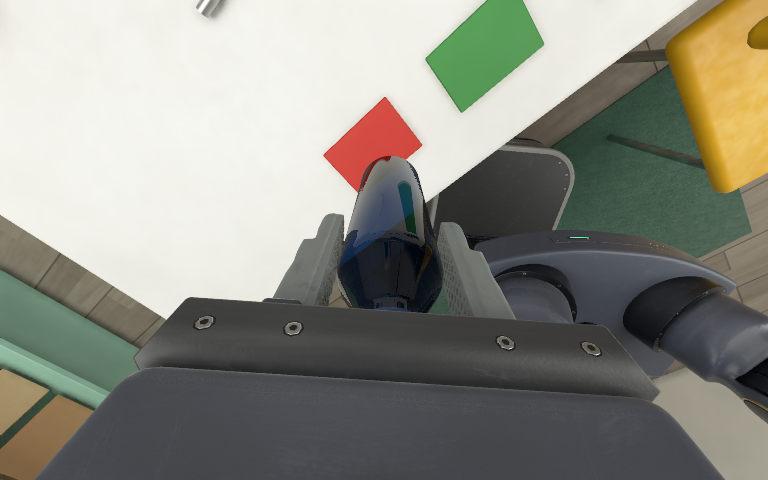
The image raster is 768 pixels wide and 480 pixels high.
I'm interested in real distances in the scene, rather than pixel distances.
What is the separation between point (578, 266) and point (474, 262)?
50.0 cm

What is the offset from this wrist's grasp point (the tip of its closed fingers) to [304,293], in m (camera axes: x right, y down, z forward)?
(-0.031, 0.021, -0.065)

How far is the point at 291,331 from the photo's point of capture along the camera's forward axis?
0.224ft

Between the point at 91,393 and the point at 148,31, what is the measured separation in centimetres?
192.4

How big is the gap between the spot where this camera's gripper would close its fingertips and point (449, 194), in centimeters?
93.0

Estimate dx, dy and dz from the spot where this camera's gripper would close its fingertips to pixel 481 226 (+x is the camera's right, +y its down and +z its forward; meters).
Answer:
(0.362, -0.047, 0.945)

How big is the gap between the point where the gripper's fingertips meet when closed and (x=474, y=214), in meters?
0.983

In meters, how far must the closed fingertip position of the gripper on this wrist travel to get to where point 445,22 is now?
0.362

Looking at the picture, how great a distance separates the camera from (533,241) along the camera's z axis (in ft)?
1.785

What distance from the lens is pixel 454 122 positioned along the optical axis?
0.442m

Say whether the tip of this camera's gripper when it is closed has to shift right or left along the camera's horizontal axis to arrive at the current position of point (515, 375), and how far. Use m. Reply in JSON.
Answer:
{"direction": "right", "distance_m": 0.024}

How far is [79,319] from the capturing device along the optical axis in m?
1.692

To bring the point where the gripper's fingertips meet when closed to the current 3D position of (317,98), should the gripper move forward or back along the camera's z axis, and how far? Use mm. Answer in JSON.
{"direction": "forward", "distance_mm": 266}

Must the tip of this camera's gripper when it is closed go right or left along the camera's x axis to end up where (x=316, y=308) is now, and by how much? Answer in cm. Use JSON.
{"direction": "left", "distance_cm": 2.1}

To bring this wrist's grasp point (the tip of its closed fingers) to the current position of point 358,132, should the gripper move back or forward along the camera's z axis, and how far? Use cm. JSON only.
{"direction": "forward", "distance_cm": 28.3}

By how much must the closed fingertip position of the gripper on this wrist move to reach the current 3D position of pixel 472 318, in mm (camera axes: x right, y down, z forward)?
(19, 24, -87)

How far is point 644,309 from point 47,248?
238.6cm

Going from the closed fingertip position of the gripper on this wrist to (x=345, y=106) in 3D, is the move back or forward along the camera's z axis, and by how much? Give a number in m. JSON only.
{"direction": "forward", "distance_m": 0.270}

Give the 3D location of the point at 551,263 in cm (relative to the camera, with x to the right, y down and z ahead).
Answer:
(29.3, 4.1, 51.8)

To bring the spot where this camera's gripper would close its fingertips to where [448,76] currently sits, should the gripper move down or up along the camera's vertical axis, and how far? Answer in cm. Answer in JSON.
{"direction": "up", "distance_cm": 22.2}
